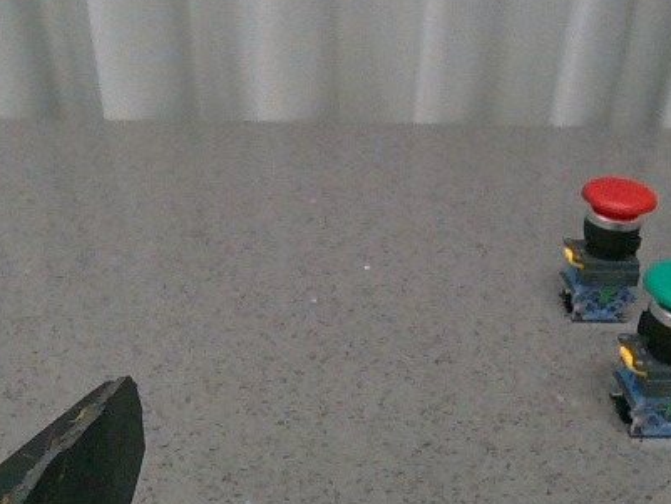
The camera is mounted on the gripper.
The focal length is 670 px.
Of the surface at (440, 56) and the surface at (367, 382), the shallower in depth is the surface at (367, 382).
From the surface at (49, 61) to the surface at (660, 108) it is 64 centimetres.
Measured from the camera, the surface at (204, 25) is 67 centimetres away.
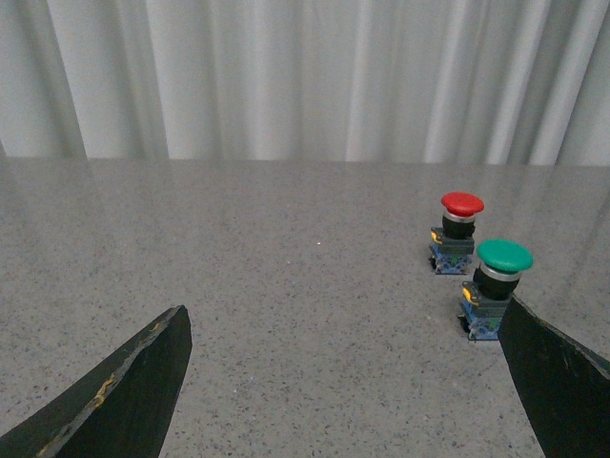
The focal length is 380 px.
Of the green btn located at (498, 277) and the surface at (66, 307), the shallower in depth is the green btn located at (498, 277).
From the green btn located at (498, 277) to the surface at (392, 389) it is 11 centimetres.
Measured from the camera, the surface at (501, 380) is 27 centimetres away.
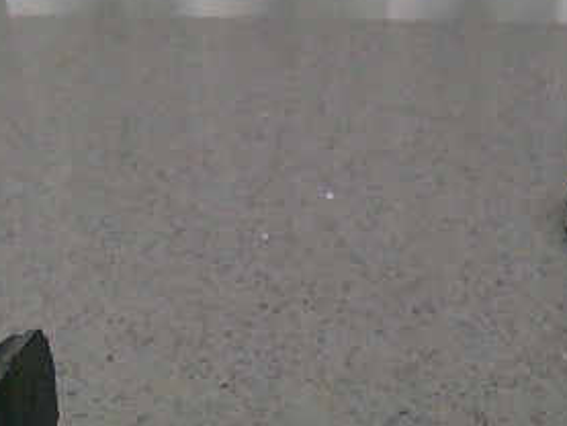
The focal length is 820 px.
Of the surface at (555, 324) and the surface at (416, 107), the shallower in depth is the surface at (555, 324).
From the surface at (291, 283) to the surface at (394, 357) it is 6 centimetres.
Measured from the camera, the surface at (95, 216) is 42 centimetres away.
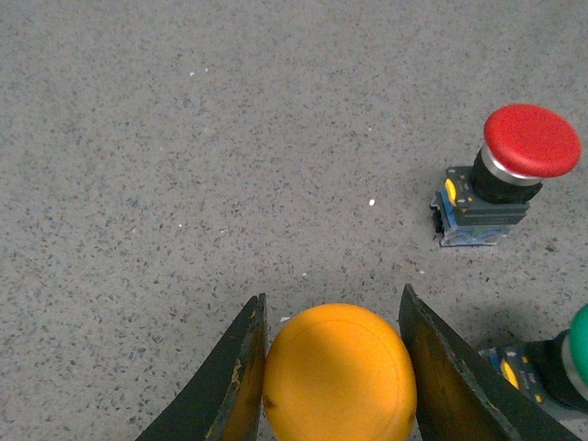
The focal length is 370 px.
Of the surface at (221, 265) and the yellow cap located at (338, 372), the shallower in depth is the yellow cap located at (338, 372).
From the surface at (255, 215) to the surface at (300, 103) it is 10 centimetres.
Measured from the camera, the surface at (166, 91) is 27 centimetres away.
